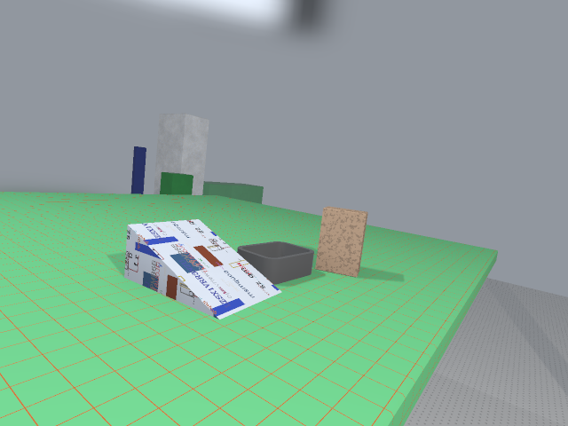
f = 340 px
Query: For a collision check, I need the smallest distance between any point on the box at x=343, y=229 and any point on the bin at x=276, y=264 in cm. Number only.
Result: 1.7
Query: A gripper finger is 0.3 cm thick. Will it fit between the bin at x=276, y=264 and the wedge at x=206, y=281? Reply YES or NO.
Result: YES.
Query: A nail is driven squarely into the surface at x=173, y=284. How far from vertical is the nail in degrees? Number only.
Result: 90
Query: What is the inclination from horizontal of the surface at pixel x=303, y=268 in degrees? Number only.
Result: 90
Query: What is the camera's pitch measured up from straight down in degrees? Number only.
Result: 83
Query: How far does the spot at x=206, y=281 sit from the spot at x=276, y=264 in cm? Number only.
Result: 9.7
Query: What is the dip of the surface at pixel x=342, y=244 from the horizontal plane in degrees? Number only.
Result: 90
